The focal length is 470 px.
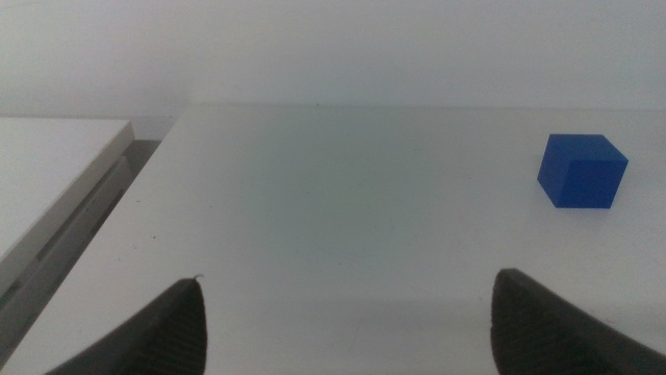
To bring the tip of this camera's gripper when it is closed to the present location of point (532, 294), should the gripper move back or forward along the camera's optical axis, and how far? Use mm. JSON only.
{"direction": "back", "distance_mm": 19}

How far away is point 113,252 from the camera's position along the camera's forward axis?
1.217 feet

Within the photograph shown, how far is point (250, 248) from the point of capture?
0.376 meters

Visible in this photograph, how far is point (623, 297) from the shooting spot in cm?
33.6

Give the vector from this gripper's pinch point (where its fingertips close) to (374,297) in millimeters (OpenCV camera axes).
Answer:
(25, 46, 213)

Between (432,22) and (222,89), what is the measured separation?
0.272 m

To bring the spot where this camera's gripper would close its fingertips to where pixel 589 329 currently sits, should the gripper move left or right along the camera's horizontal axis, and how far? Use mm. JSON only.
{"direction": "right", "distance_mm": 42}

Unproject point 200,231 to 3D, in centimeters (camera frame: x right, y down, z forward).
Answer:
(-11.0, 3.7, 39.3)

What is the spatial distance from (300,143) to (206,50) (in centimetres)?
17.3

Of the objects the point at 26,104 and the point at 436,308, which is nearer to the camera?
the point at 436,308

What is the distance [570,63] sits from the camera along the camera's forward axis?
58.5 centimetres

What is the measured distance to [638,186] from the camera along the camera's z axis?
0.463 metres

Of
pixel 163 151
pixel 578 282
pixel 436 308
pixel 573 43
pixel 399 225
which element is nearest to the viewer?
pixel 436 308

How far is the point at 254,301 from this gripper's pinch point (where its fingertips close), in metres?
0.222

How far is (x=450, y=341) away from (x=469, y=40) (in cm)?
39.4

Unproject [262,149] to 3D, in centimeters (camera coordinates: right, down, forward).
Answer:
(-7.7, -4.2, 51.8)

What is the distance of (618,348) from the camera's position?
79mm

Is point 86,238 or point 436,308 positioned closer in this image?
point 436,308

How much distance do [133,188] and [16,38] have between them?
0.290 m

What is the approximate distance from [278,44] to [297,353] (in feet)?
1.301

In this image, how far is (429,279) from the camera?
0.349m

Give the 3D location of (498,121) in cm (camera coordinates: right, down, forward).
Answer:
(20.6, -8.2, 58.5)

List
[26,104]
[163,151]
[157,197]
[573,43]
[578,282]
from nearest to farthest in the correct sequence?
[578,282] < [157,197] < [163,151] < [573,43] < [26,104]

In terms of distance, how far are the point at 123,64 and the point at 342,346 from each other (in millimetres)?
469

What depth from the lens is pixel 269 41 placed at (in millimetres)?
571

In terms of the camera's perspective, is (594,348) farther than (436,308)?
No

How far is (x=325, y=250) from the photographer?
376 millimetres
